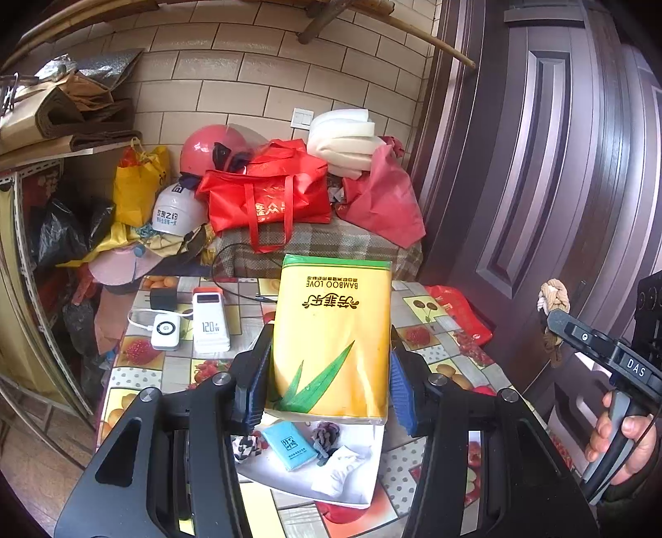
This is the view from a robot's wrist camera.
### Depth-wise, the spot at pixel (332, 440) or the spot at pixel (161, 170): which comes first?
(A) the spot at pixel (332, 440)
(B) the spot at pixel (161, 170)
(A) the spot at pixel (332, 440)

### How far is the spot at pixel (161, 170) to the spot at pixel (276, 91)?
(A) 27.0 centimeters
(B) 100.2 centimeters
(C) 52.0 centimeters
(C) 52.0 centimeters

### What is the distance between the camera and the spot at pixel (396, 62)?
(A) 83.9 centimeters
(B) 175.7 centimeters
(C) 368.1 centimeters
(A) 83.9 centimeters

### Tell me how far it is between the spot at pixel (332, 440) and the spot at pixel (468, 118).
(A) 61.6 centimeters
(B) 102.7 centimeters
(B) 102.7 centimeters

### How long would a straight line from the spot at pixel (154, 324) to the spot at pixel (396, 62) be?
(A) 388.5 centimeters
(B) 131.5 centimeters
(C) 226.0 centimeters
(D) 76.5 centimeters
(B) 131.5 centimeters

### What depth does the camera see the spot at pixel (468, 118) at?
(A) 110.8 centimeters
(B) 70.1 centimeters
(B) 70.1 centimeters

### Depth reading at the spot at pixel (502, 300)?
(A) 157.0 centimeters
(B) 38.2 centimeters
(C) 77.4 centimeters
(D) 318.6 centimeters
(C) 77.4 centimeters

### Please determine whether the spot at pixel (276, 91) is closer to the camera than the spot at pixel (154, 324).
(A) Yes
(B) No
(B) No

